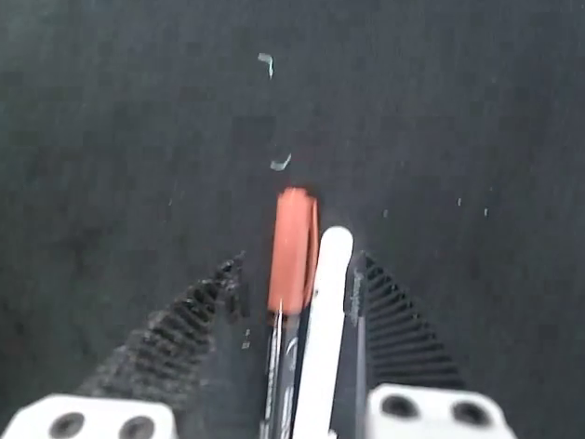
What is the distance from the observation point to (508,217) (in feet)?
0.53

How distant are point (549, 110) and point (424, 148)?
50 millimetres

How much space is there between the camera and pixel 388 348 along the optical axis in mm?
94

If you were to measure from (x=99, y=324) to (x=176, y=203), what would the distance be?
1.99 inches

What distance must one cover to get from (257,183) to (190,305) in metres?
0.06

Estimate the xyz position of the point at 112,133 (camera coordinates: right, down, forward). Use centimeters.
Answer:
(-6.3, -3.0, 14.6)

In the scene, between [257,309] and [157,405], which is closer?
[157,405]

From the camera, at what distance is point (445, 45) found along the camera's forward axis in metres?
0.15

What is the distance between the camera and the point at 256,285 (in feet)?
0.51

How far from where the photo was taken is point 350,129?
15.4 cm

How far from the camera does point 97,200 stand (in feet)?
0.48

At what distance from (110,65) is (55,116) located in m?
0.03

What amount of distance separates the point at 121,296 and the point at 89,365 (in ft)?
0.09

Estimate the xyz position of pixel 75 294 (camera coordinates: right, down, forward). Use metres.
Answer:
(-0.076, 0.026, 0.148)

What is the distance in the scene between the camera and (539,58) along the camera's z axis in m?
0.16

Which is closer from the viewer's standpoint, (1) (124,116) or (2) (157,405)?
(2) (157,405)

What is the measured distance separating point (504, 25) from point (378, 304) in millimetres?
119

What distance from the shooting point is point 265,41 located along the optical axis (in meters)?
0.15

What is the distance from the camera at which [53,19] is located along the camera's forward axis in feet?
0.46

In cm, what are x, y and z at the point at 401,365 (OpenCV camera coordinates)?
(2.3, 3.1, 9.0)
